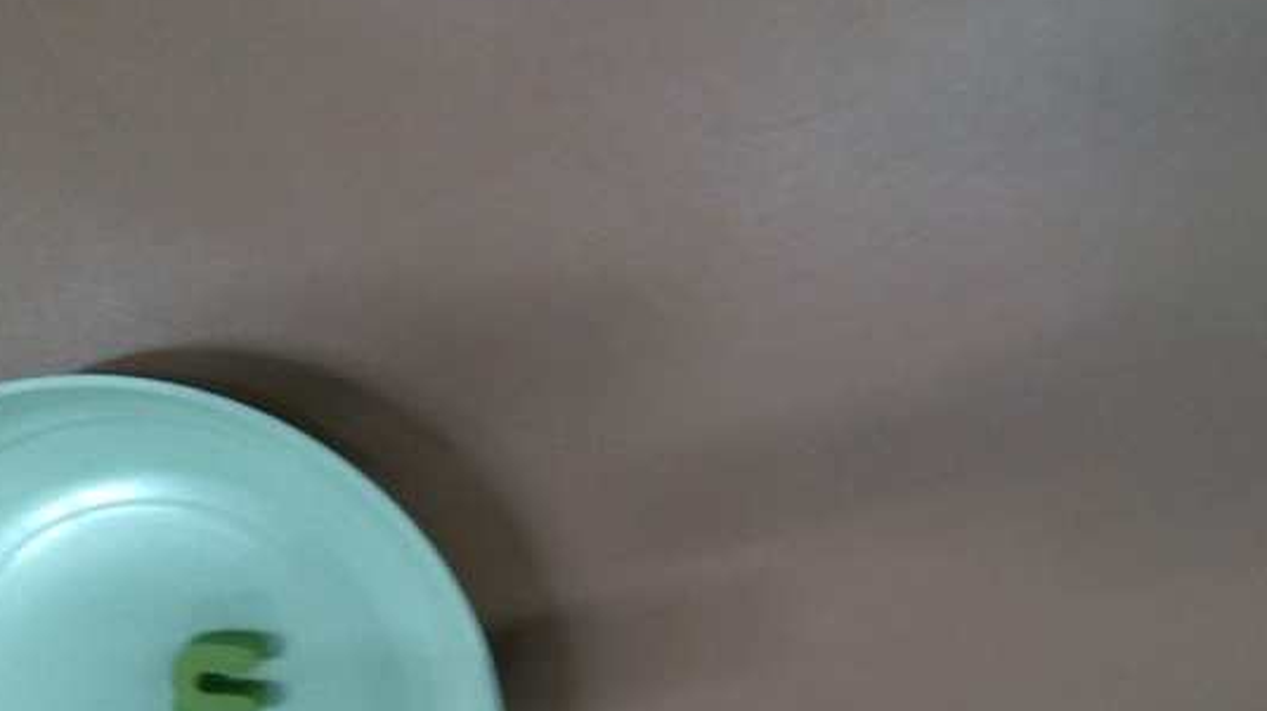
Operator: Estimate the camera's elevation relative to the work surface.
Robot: 248 mm
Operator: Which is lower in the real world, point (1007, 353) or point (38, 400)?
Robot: point (1007, 353)
